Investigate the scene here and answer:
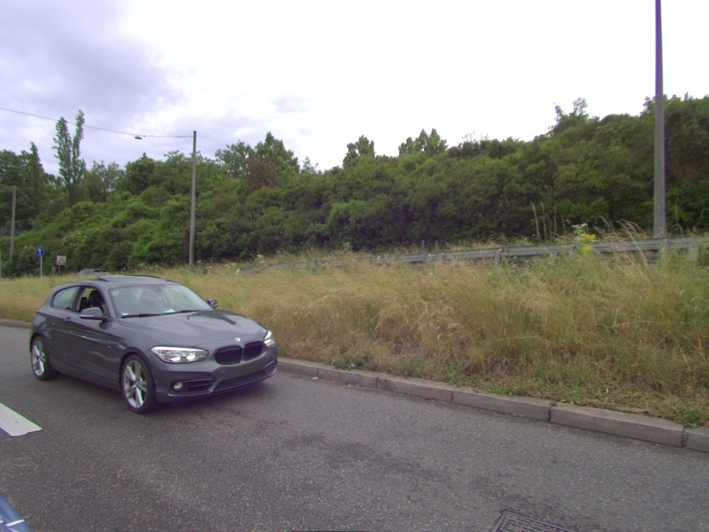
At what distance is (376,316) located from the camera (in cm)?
729

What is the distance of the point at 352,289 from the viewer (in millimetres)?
7743

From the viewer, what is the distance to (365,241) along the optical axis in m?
28.3

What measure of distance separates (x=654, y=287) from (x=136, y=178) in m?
73.0

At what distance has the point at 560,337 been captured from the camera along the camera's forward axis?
5434mm

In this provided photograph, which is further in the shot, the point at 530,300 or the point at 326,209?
the point at 326,209

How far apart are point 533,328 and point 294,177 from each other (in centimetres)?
4025

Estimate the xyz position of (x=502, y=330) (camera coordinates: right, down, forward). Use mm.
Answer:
(1899, 802, 5801)

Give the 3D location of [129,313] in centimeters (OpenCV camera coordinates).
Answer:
(-297, 61, 567)

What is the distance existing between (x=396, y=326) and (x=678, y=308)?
11.7 ft

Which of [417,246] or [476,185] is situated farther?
[417,246]

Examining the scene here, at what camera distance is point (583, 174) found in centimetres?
2095

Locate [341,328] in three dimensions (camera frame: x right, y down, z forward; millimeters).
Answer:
(-215, 996, 7256)

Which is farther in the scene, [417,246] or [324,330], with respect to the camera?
[417,246]

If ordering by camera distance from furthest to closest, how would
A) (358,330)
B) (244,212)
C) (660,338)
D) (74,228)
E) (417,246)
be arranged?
(74,228) → (244,212) → (417,246) → (358,330) → (660,338)

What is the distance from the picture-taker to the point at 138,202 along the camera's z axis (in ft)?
180

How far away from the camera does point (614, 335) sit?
208 inches

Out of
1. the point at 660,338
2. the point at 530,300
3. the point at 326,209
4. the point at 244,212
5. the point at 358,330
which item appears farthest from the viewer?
the point at 244,212

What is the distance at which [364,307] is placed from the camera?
7.19 m

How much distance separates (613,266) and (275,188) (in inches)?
1456

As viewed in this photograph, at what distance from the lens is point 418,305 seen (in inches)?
282

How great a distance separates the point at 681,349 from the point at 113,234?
47.3 meters

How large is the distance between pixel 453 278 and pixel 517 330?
159cm
